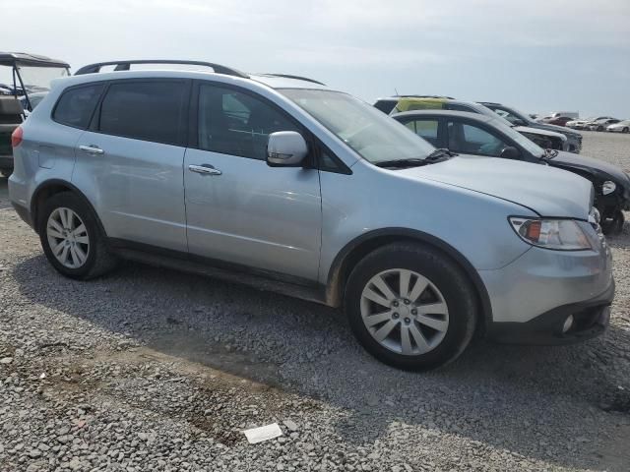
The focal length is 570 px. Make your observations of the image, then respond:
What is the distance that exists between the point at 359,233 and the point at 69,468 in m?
1.96

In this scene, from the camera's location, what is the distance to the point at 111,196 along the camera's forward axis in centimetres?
446

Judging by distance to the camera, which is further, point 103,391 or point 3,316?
point 3,316

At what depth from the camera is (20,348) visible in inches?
145

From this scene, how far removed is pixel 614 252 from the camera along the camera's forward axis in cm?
651

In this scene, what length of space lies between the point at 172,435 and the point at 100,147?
8.45ft

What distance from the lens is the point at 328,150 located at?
11.9 feet

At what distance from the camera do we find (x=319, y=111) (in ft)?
12.9

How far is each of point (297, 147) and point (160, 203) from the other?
128 cm

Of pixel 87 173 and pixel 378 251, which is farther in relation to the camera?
pixel 87 173

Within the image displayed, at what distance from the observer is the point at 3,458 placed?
2.62 metres

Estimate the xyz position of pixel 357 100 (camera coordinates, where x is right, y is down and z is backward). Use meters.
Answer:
(0.35, -1.12, -4.71)

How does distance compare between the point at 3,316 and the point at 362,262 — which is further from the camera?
the point at 3,316

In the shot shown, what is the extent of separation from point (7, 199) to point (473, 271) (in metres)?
7.71

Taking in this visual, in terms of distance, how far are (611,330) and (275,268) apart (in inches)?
99.3

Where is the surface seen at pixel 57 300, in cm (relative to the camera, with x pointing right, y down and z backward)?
(-201, 50, -447)

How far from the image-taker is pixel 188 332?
13.2 feet

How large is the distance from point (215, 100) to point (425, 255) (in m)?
1.93

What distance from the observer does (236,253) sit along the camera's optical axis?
399cm

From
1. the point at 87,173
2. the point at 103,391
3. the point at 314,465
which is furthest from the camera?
the point at 87,173

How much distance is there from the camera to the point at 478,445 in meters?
2.83

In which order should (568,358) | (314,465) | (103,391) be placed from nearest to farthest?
(314,465) → (103,391) → (568,358)

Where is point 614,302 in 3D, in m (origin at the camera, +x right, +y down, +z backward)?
(2.50, 0.55, -4.77)
